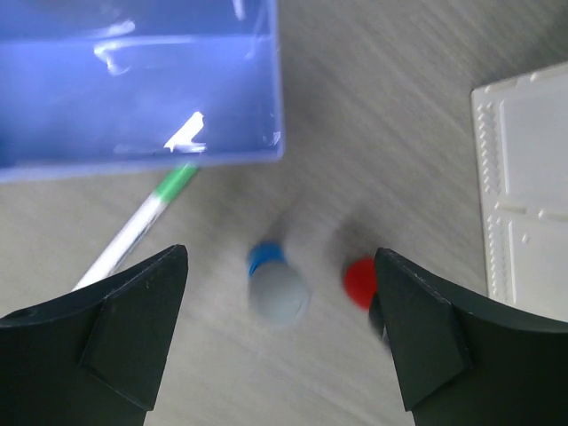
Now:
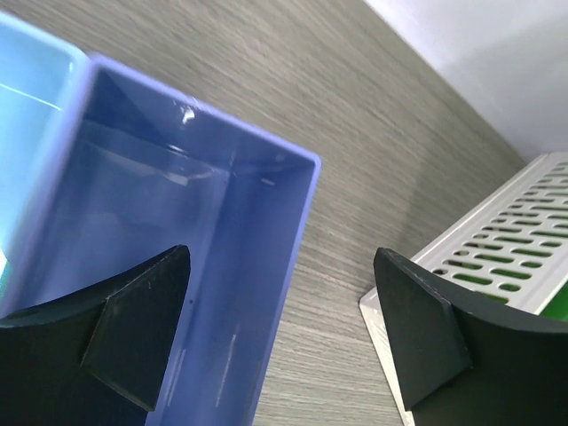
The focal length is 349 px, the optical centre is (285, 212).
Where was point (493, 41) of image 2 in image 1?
out of view
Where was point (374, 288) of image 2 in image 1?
[490, 86]
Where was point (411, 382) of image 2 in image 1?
on the gripper
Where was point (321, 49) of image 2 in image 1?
out of view
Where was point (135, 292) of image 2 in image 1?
on the gripper
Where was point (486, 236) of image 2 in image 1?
out of view
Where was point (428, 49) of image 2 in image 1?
out of view
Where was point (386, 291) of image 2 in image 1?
on the gripper
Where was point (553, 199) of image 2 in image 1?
out of view
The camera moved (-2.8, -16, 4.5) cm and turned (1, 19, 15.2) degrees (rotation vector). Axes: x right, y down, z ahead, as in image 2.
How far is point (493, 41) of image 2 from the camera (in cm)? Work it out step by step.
Same point in image 1: out of view, so can't triangulate
Depth ~ 22.6 cm
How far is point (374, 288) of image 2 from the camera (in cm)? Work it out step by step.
Same point in image 1: (490, 86)
Lens distortion: small
Corrected for the turn = (490, 86) rotated by (-1, -19, -15.2) degrees = (323, 76)
Disparity in y = 76 - 288 = -212 px
Pixels from centre = 76 - 212 = -136 px
Depth = (focal length * move down - pixels from centre * move ahead) / disparity = (349 * (-16) - (-136) * 4.5) / (-212) = (-5584 - (-612)) / (-212) = -4972 / (-212) = 23.5 cm
